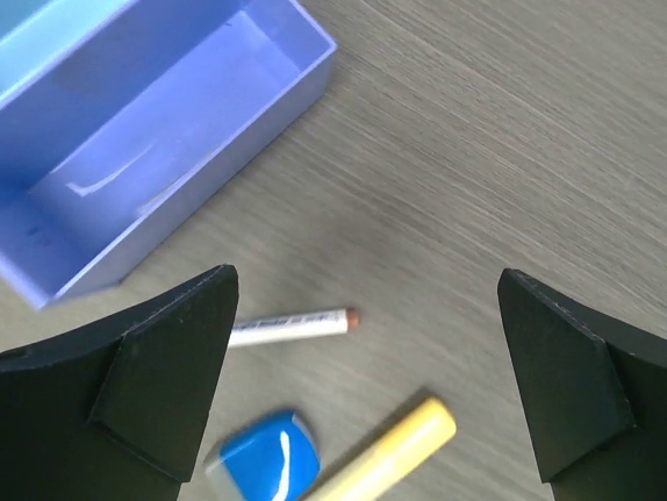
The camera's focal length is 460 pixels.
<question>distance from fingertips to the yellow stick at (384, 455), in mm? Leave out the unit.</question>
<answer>147</answer>
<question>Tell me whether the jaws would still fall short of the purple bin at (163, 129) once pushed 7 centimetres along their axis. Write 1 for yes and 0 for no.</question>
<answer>1</answer>
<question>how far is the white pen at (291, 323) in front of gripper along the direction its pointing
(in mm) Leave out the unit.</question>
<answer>37</answer>
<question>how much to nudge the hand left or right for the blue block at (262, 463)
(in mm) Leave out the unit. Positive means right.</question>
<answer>-55</answer>
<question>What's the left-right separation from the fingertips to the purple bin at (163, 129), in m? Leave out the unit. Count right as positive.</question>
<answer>-0.119</answer>
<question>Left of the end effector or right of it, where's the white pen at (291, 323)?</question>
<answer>left</answer>
